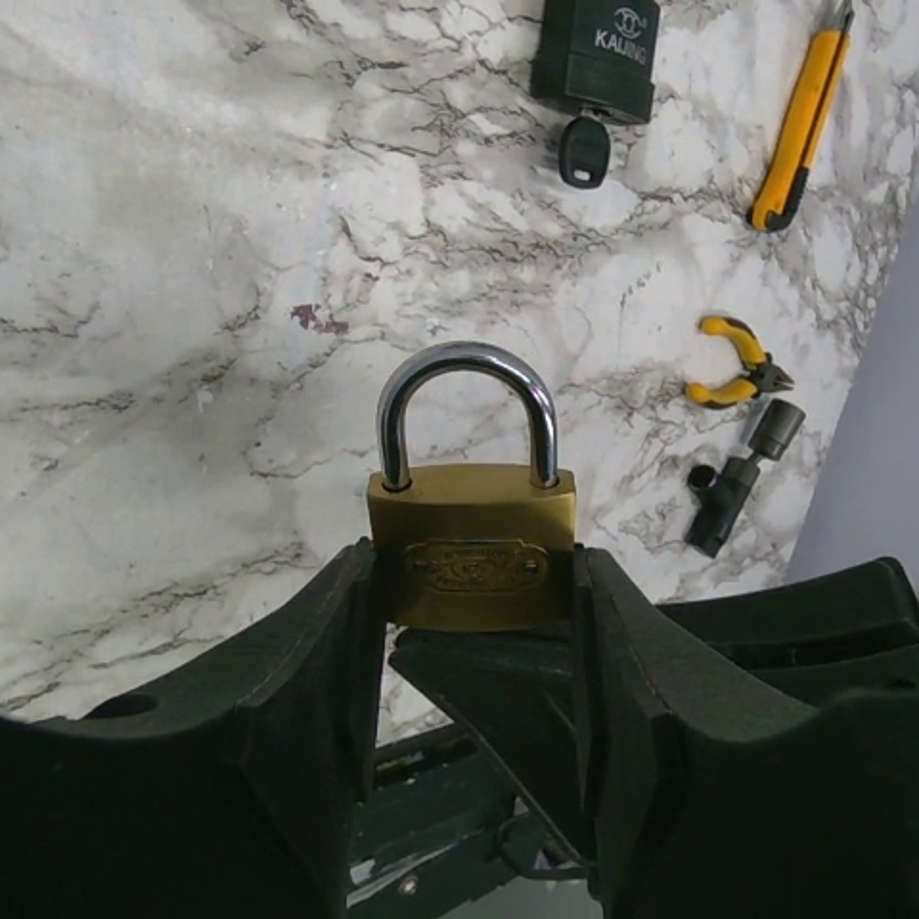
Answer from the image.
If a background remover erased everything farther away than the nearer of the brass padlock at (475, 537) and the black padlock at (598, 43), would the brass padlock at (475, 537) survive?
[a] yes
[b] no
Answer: [a]
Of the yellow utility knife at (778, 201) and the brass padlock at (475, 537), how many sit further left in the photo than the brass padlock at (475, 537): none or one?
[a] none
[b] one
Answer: [a]
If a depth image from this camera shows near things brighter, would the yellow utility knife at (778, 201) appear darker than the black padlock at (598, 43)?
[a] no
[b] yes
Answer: [b]
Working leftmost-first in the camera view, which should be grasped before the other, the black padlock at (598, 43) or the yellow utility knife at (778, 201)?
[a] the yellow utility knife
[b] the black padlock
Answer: [b]
